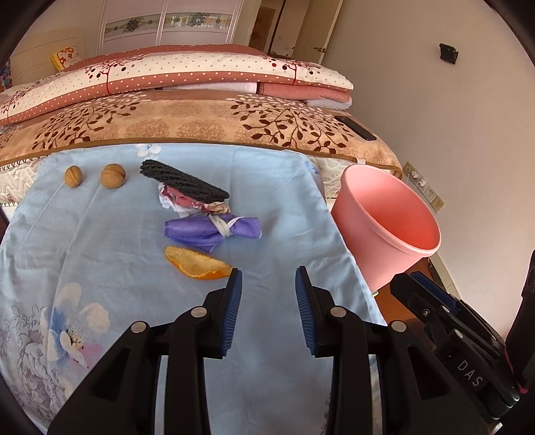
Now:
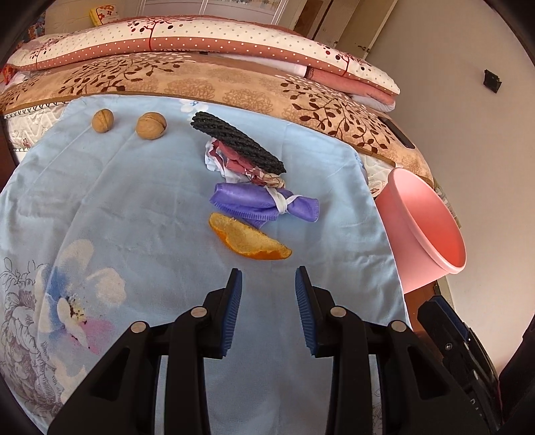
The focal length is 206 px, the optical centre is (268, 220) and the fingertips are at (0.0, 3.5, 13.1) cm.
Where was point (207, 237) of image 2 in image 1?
[167, 267]
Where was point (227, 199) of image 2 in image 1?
[176, 233]
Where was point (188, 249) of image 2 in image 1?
[153, 279]
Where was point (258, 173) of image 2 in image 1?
[203, 204]
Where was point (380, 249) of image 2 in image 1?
[334, 250]
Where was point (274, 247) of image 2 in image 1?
[220, 267]
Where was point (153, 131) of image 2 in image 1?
[115, 181]
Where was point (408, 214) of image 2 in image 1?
[362, 210]
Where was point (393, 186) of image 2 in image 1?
[346, 185]
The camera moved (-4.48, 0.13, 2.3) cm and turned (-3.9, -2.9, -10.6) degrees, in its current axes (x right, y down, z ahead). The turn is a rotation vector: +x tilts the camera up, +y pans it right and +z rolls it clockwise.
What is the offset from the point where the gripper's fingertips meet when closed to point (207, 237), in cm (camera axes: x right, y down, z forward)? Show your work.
In image 1: (167, 267)
Lens distortion: too large to triangulate
Depth ≈ 16.4 cm
Right of the camera ≈ -5.0 cm
Down from the camera ≈ 1.3 cm
From the fingertips = (right, down, depth) - fingertips = (-5.0, 1.3, 16.4) - (0.0, 3.5, 13.1) = (-5.0, -2.2, 3.3) cm
Between the fingers? no
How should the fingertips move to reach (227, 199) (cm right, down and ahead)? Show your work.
In image 1: (176, 233)
Lens distortion: too large to triangulate
Depth ≈ 16.6 cm
Right of the camera = (x - centre x) * depth / focal length = (227 - 268) * 16.6 / 206 = -3.3 cm
Down from the camera = (y - centre y) * depth / focal length = (199 - 220) * 16.6 / 206 = -1.7 cm
From the fingertips = (right, down, depth) - fingertips = (-3.3, -1.7, 16.6) - (0.0, 3.5, 13.1) = (-3.3, -5.2, 3.5) cm
Between the fingers? no
